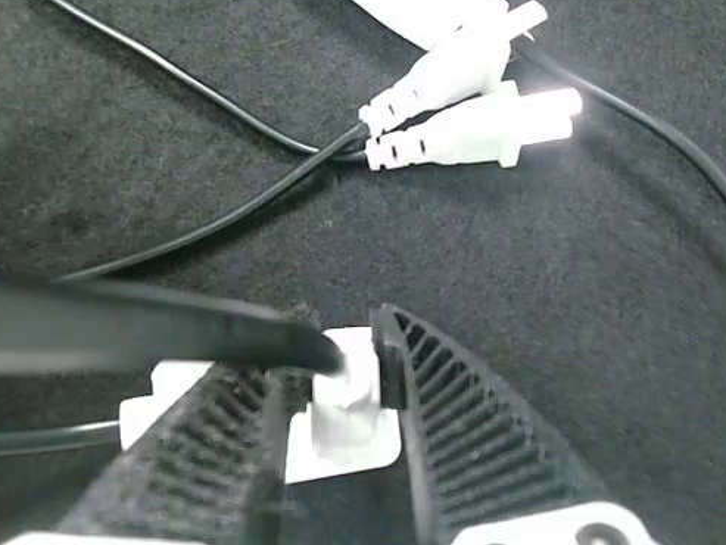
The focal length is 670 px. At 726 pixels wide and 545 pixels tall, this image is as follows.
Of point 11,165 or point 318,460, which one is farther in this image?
point 11,165

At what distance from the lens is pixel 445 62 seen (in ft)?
0.527

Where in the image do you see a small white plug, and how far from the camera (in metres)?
(342, 413), 0.121 metres

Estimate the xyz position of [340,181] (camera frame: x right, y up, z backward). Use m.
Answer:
(-0.006, 0.023, -0.169)

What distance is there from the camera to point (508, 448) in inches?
3.70

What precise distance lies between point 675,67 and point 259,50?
0.379ft

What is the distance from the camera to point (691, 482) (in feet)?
0.538

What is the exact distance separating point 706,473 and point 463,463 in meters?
0.104

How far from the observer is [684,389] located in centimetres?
16.8

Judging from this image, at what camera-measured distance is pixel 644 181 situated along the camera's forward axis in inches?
6.96

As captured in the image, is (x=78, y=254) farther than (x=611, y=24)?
No

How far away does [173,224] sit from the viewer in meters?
0.164

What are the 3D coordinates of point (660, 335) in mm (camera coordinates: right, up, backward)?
(76, -16, -170)

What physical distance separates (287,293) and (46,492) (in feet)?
0.219

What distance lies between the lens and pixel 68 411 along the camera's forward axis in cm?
15.5

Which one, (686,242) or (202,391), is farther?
(686,242)

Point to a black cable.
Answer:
(111, 324)

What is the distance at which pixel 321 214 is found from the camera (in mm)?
167

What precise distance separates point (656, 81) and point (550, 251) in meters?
0.060
